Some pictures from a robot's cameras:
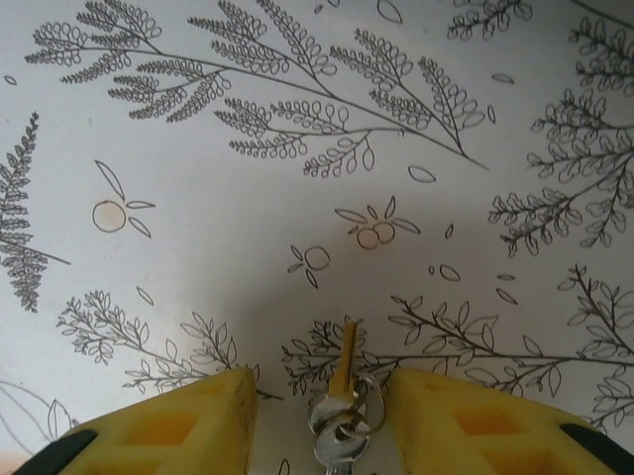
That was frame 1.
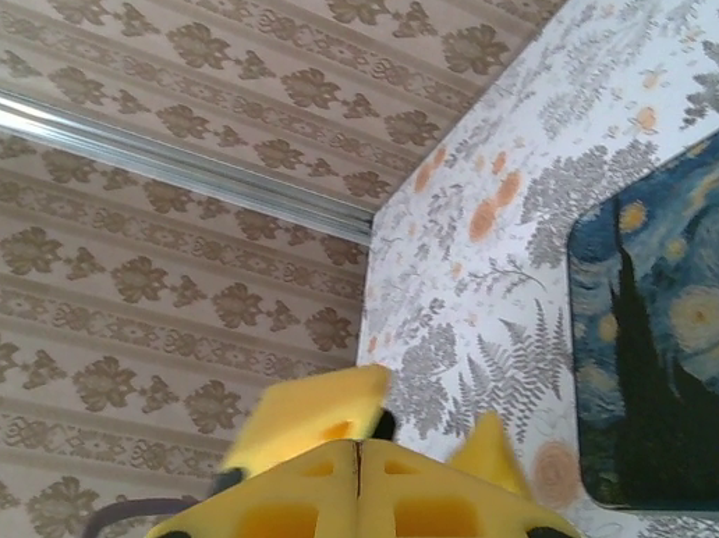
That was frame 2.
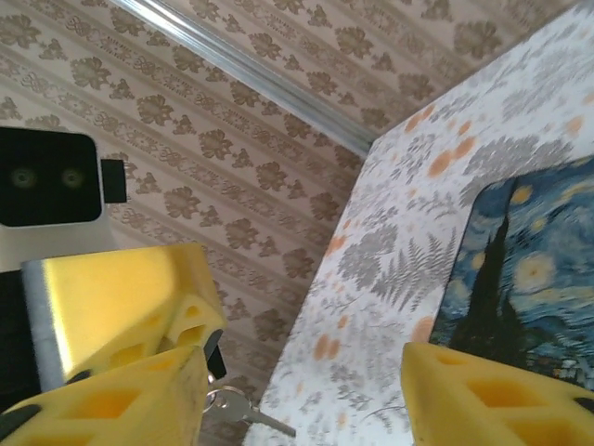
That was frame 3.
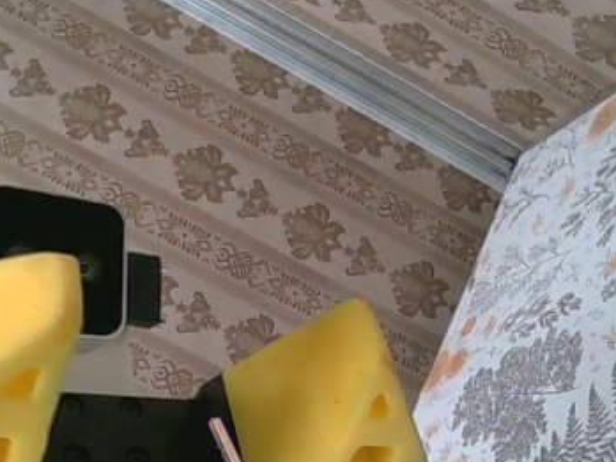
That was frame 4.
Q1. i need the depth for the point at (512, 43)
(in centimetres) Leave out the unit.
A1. 69.1

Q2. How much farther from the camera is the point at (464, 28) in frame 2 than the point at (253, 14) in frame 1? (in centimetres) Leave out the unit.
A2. 46.3

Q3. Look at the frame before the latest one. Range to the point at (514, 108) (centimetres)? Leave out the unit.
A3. 39.4

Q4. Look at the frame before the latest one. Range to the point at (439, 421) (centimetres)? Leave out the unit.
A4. 6.8

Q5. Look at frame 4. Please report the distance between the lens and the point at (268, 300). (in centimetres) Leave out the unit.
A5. 74.7

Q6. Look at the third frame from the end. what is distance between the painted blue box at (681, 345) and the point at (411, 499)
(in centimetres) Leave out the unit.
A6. 15.8

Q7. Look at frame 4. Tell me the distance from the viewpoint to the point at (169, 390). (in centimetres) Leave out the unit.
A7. 69.8

